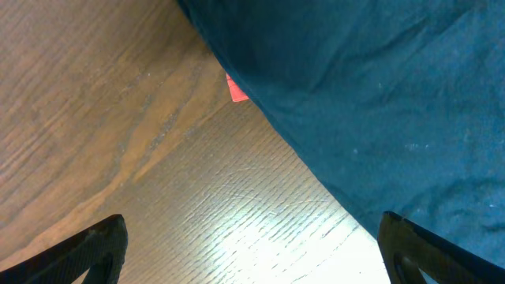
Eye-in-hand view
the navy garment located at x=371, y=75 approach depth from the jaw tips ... 5.3 in
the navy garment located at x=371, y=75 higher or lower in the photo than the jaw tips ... higher
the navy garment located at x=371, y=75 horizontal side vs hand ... right
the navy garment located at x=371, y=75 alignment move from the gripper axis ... right 3.7 in and up 1.4 in
